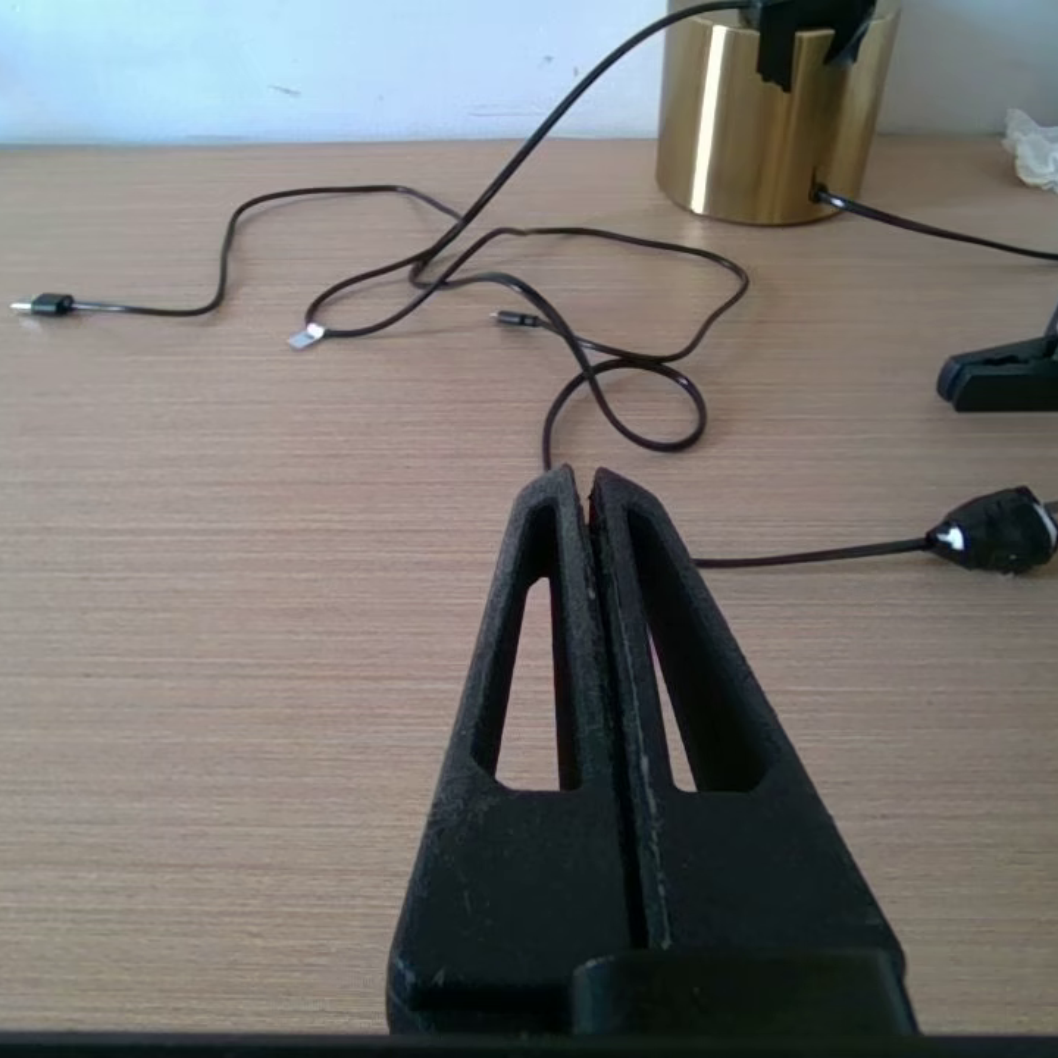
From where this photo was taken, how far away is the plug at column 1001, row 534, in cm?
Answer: 35.3
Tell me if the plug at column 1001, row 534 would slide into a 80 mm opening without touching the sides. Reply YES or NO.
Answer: YES
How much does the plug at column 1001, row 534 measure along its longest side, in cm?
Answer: 4.8
